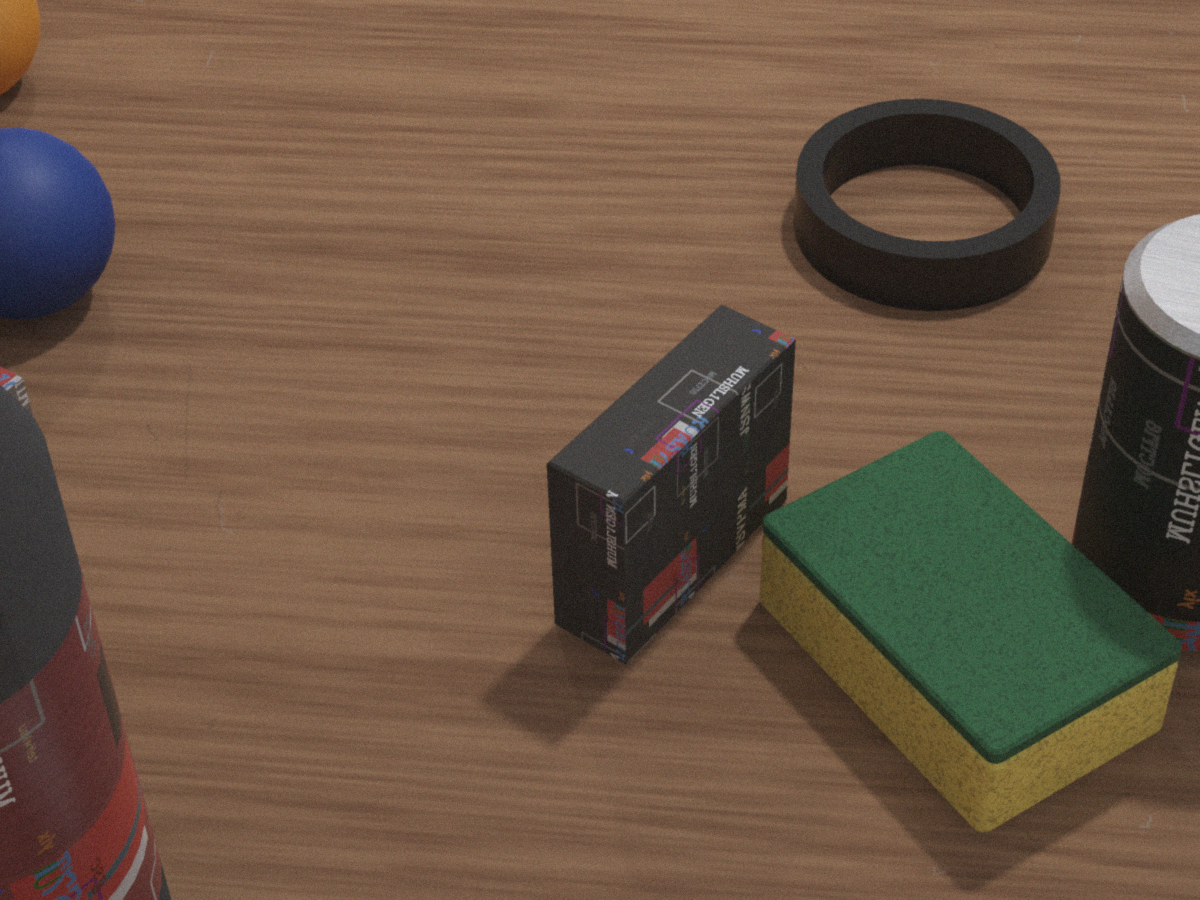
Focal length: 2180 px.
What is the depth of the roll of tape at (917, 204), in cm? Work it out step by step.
Actual size ~ 9.2 cm
Edge pixels: (795, 196), (1056, 213)
Size in pixels = sqrt((1056 - 795)**2 + (213 - 196)**2) = 262 px
Distance = focal length * actual size / size in pixels = 2180 * 9.2 / 262 = 76.5 cm
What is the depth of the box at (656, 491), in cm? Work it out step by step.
Actual size ~ 10.4 cm
Edge pixels: (553, 598), (794, 350)
Size in pixels = sqrt((794 - 553)**2 + (598 - 350)**2) = 346 px
Distance = focal length * actual size / size in pixels = 2180 * 10.4 / 346 = 65.5 cm
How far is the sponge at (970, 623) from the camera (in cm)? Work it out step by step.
Actual size ~ 11.4 cm
Edge pixels: (835, 480), (1103, 763)
Size in pixels = sqrt((1103 - 835)**2 + (763 - 480)**2) = 390 px
Distance = focal length * actual size / size in pixels = 2180 * 11.4 / 390 = 63.7 cm
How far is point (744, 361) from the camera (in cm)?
65.0
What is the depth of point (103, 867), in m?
0.516
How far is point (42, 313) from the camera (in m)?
0.760
